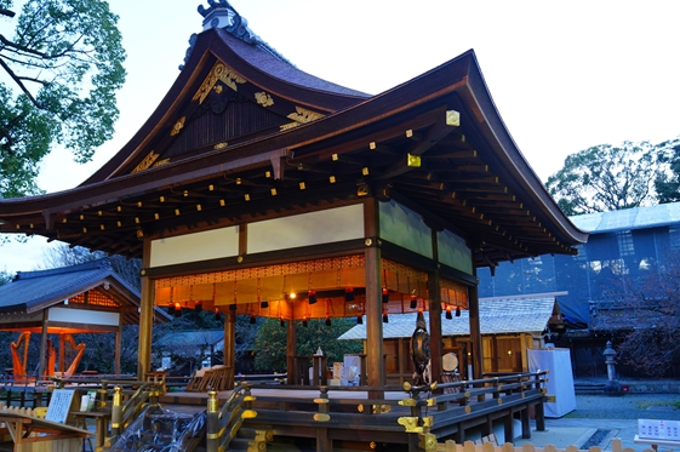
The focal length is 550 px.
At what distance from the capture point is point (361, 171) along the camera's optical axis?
26.8 ft

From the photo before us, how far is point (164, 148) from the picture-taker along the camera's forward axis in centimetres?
1121

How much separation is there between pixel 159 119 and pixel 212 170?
3.70 metres

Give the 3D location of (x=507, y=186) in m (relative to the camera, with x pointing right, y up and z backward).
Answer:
(2.63, 0.63, -8.75)

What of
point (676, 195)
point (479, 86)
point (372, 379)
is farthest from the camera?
point (676, 195)

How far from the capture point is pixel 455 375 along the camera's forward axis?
1155cm

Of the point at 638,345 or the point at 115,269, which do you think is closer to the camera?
the point at 638,345

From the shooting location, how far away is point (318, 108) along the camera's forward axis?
8.94m

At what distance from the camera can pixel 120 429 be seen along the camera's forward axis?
27.9 ft

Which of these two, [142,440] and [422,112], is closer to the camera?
[422,112]

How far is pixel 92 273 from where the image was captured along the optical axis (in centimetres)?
1977

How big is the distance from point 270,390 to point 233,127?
5.71m

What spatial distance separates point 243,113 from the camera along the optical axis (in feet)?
33.5

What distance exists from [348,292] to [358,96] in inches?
264

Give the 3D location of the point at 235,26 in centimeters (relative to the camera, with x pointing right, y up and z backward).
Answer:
(-220, 421, -1159)

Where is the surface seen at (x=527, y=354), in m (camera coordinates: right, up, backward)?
(6.43, -4.41, -18.83)

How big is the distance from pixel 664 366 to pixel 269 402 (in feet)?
83.1

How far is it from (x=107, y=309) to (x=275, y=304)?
9.01 metres

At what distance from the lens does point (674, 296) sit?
2145cm

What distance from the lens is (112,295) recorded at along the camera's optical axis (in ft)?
66.4

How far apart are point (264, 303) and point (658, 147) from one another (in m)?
43.7

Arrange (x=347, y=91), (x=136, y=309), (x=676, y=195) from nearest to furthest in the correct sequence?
(x=347, y=91) → (x=136, y=309) → (x=676, y=195)

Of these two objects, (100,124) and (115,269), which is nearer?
(100,124)
